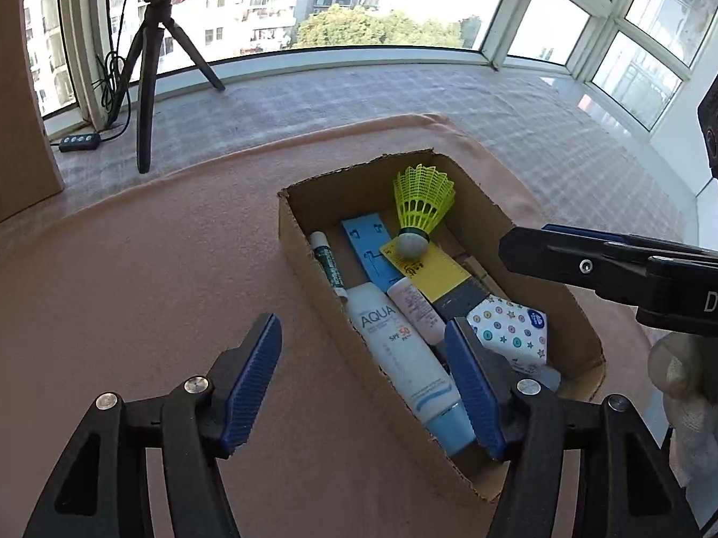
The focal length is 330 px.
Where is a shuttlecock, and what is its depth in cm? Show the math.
Pixel: (425, 193)
Opposite edges: (398, 213), (446, 211)
Apparent size = sqrt((446 - 398)**2 + (213 - 211)**2) = 48 px
True size ~ 4.4 cm
Distance = focal length * true size / apparent size = 330 * 4.4 / 48 = 30.3 cm
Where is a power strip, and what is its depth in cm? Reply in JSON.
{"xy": [86, 139], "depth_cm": 30.1}
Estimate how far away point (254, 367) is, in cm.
8.4
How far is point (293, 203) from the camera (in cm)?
24.3
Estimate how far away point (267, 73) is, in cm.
46.5
